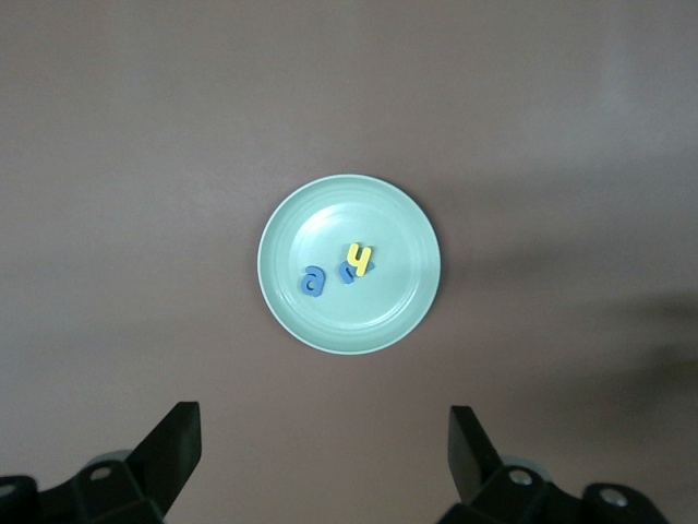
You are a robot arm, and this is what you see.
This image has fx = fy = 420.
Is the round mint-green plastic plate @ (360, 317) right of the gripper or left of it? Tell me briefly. Right, I think.
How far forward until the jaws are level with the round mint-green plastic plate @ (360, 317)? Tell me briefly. It's 32.4 centimeters.
